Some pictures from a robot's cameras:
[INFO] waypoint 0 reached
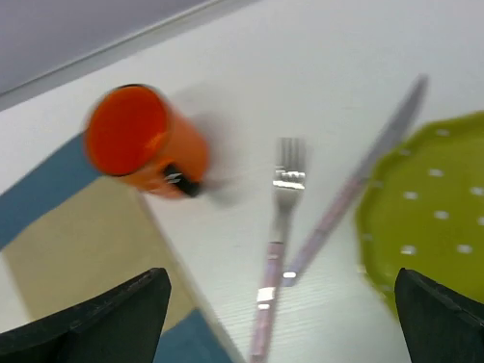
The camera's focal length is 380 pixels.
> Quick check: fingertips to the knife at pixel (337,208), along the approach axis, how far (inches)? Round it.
6 inches
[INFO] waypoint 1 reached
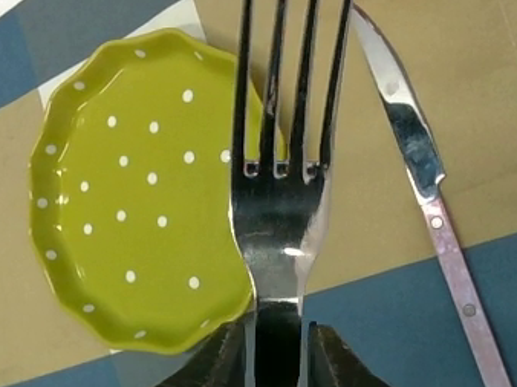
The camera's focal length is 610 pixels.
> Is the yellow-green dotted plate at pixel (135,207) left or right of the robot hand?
left
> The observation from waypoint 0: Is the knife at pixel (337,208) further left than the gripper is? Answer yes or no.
no
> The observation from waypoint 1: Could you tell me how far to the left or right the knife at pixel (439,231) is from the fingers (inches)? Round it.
3 inches to the right
